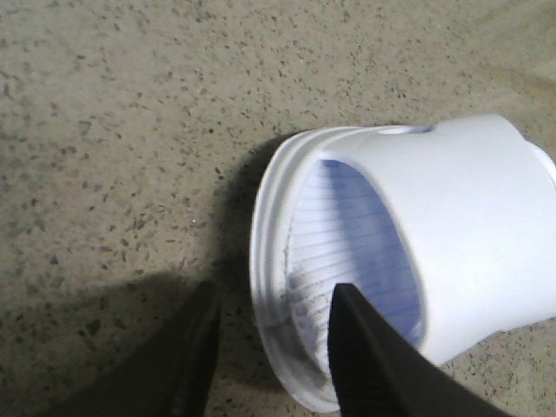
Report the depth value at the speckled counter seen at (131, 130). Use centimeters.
13.9 centimeters.
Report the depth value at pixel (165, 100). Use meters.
0.149 meters.
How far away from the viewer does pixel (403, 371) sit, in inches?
3.0 inches.
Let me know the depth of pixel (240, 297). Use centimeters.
14.7 centimeters.
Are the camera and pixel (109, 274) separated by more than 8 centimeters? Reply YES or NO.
YES.
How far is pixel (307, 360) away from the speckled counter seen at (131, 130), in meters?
0.089 meters.
